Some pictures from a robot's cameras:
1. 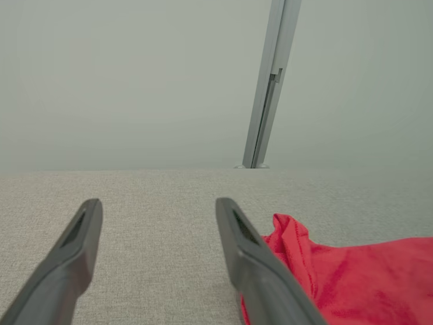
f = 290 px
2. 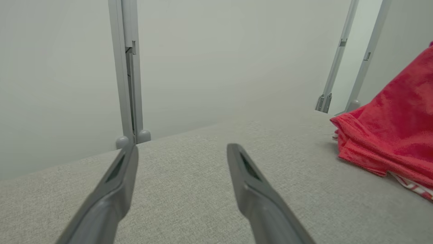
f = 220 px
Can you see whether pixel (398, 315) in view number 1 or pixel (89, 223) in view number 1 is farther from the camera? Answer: pixel (398, 315) in view number 1
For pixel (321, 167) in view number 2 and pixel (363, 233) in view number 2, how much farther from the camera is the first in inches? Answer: approx. 4.5 inches
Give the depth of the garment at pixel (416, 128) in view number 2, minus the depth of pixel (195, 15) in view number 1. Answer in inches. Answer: -13.5 inches
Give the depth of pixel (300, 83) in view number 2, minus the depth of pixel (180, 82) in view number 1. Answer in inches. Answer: 14.5 inches
